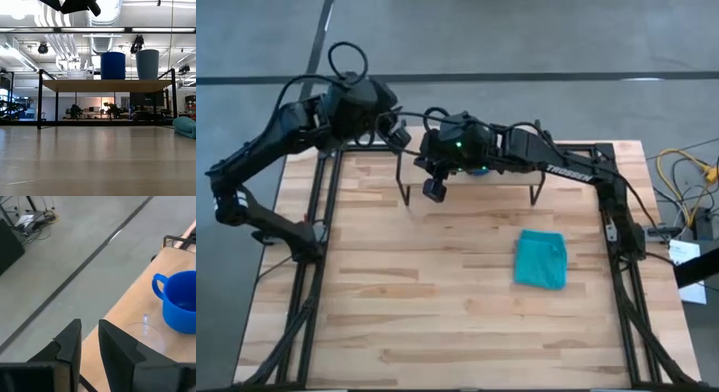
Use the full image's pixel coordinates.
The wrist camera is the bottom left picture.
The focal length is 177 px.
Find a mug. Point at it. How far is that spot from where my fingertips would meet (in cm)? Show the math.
Where the fingertips would meet: at (90, 326), depth ≈ 11.0 cm
Mug: at (192, 301), depth ≈ 31.5 cm
Ahead = object depth - fingertip depth = 31.5 - 11.0 = 20.5 cm
Right of the fingertips ≈ 20.5 cm
Down from the fingertips ≈ -0.9 cm
Total distance = sqrt(ahead^2 + right^2 + down^2) = sqrt(20.5^2 + 20.5^2 + (-0.9)^2) = 29.0 cm
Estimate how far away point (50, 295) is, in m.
1.933
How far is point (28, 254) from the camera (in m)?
2.628
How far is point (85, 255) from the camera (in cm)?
216.0
